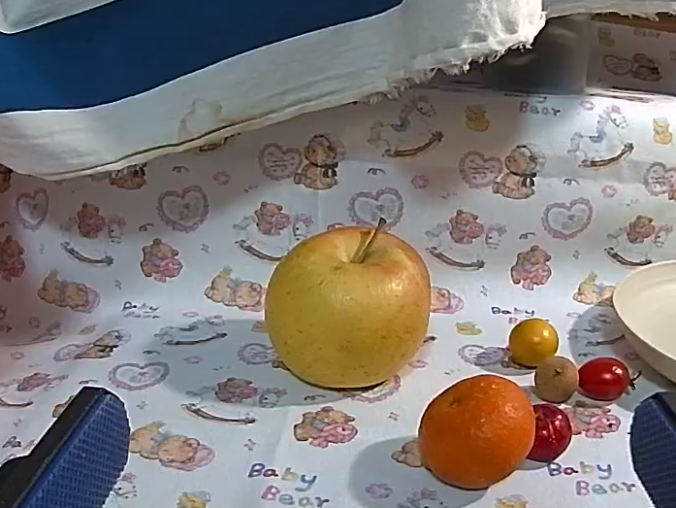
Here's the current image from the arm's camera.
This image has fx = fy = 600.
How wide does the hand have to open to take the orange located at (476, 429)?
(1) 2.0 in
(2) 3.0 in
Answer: 1
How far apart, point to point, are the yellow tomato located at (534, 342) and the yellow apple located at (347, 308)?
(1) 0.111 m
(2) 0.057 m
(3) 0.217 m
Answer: 1
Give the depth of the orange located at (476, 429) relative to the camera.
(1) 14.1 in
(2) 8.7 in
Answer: 2
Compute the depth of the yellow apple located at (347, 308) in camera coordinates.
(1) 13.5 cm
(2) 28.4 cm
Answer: 2
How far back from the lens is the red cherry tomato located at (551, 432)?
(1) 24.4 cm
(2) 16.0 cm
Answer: 1
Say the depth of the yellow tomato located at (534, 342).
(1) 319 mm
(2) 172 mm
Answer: 1
